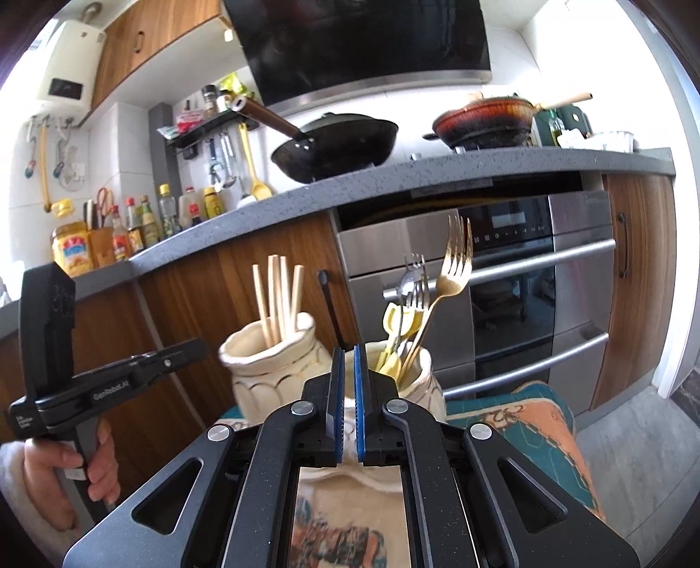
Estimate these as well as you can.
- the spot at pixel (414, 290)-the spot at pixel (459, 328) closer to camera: spot at pixel (414, 290)
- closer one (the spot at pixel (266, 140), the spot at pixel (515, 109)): spot at pixel (515, 109)
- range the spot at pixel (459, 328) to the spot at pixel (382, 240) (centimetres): 20.9
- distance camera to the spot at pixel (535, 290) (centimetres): 41.9
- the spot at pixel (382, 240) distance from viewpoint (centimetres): 41.9
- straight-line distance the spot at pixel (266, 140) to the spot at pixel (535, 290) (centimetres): 100.8
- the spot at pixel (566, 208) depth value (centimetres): 37.0
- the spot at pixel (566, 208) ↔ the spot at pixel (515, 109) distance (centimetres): 31.0
